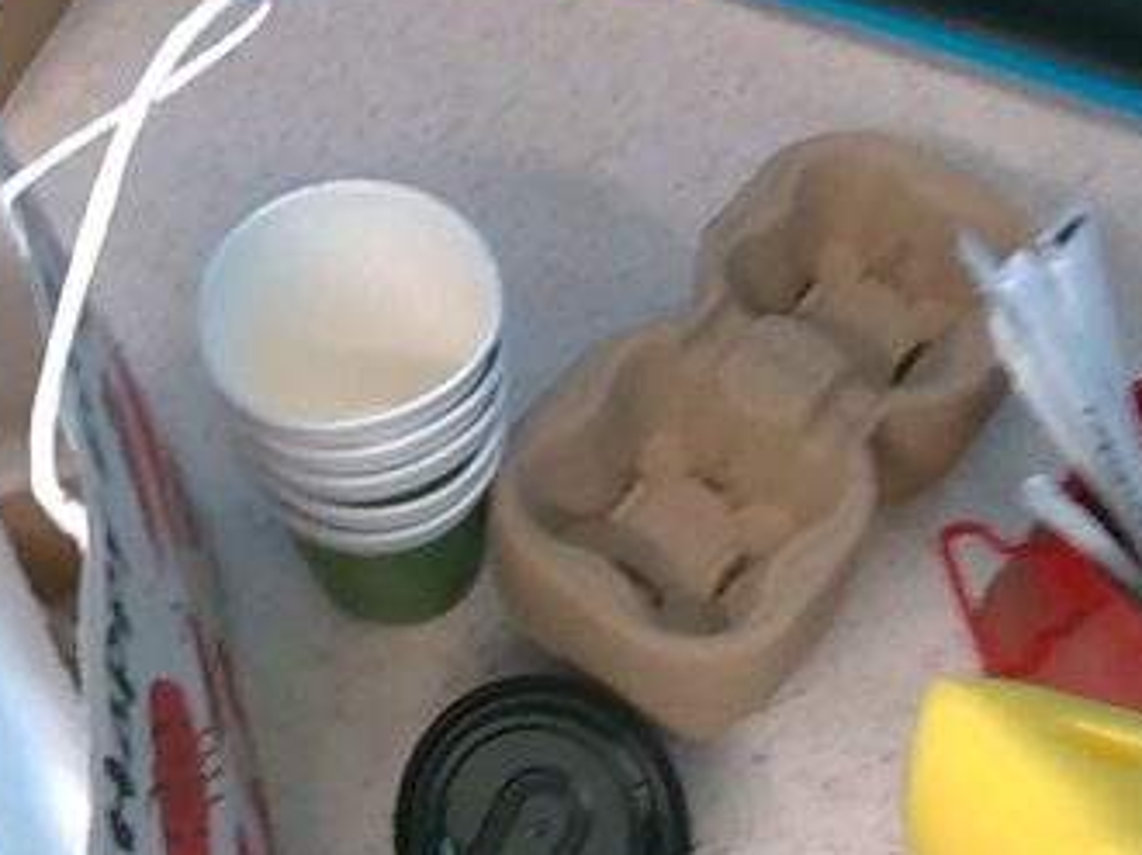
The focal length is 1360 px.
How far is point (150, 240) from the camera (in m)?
0.634
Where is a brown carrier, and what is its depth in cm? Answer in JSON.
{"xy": [752, 437], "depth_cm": 44.1}
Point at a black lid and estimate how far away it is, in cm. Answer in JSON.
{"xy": [541, 835], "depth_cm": 41.5}
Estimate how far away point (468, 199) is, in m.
0.631
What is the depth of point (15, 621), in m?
0.241
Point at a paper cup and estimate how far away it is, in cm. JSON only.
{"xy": [358, 337], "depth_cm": 40.6}
